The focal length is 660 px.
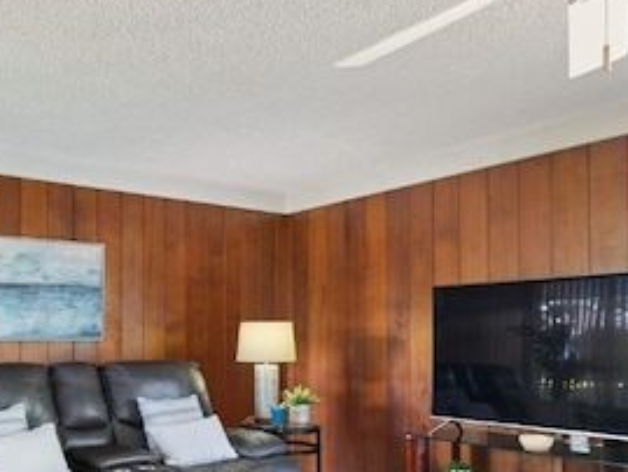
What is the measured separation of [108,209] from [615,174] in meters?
3.07

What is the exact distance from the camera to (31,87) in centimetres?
313

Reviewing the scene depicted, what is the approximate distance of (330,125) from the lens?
4094mm

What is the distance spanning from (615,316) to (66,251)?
10.5ft

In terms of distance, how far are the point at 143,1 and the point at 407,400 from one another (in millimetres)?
3365

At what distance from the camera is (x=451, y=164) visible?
4.81 meters

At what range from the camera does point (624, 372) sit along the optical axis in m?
3.73

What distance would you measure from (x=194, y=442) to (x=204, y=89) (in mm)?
1933

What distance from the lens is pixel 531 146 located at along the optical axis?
4488 millimetres

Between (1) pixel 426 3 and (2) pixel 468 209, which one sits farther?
(2) pixel 468 209

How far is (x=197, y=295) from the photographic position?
16.8 feet

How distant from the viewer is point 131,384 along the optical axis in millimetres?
3990

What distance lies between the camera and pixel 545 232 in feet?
14.4

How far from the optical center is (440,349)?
175 inches

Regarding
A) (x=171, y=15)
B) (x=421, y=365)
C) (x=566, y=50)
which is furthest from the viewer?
(x=421, y=365)

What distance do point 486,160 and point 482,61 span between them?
4.49ft

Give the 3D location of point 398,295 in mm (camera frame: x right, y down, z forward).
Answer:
(559, 453, 4992)

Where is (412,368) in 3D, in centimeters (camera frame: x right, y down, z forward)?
(65, 95, 483)

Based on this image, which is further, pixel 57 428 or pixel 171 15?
pixel 57 428

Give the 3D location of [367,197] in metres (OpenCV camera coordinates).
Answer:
(0.35, -0.26, 5.27)

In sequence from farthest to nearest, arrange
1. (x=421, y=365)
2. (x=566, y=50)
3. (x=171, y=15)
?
(x=421, y=365) → (x=566, y=50) → (x=171, y=15)

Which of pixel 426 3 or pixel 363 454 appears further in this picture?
pixel 363 454

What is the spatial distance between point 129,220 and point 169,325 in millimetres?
849
